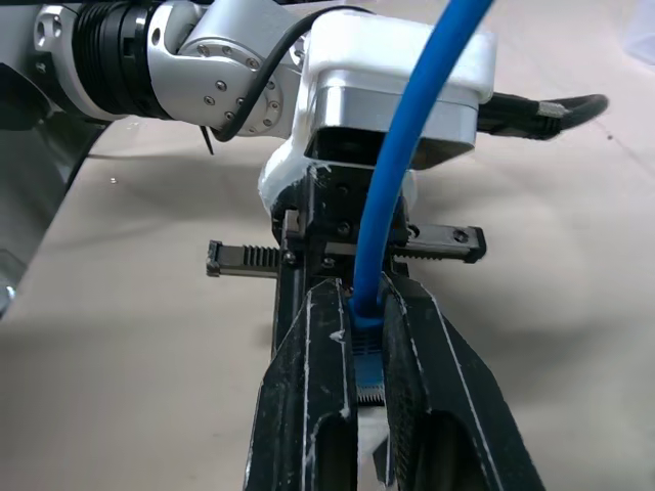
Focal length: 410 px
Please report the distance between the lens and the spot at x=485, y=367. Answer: 6.5 centimeters
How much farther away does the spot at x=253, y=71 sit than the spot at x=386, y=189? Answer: 10.2 centimeters
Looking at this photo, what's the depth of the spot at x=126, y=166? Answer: 27.9 centimeters
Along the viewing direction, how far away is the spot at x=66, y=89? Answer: 20.0 centimeters
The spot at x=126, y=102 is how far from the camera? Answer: 20.1 centimeters
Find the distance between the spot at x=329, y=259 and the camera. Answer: 12.6 centimeters
